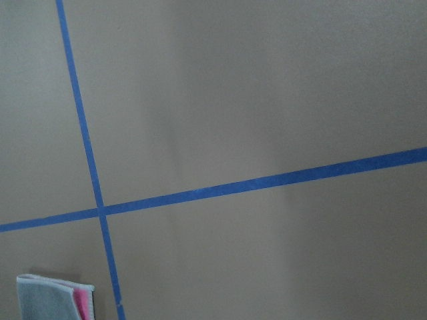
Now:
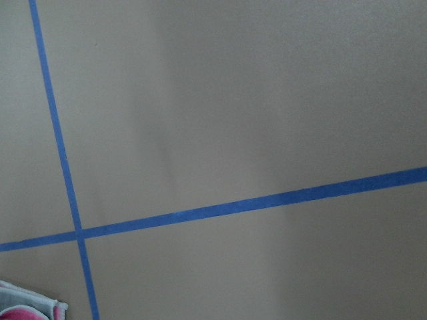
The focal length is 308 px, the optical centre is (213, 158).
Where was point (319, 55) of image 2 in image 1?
[338, 35]
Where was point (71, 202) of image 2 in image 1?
[93, 180]
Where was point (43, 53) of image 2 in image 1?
[66, 36]
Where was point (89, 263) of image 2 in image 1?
[110, 239]
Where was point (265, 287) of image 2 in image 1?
[281, 262]
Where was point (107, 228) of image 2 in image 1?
[128, 205]
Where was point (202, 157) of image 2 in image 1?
[220, 136]
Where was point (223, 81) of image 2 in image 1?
[242, 61]
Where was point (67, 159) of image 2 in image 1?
[89, 139]
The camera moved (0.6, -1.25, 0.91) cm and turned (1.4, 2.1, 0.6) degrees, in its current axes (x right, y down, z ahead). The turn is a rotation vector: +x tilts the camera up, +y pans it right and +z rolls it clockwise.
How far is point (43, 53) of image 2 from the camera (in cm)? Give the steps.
Match in image 1: (66, 36)
Lens distortion: small
Corrected for the turn = (66, 36) rotated by (-1.4, -2.1, -0.6) degrees = (52, 44)
Disparity in x = 52 - 43 = 9 px, too small to triangulate
Estimated depth: about 34.2 cm
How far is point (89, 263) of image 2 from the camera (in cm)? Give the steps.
Match in image 1: (110, 239)
Lens distortion: small
Corrected for the turn = (110, 239) rotated by (-1.4, -2.1, -0.6) degrees = (97, 249)
Disparity in y = 249 - 263 = -14 px
Pixels from centre = 249 - 158 = 91 px
Depth = (focal length * move down - pixels from centre * move ahead) / disparity = (308 * (-1.25) - 91 * 0.91) / (-14) = (-385 - 82.81) / (-14) = -467.81 / (-14) = 33.4 cm
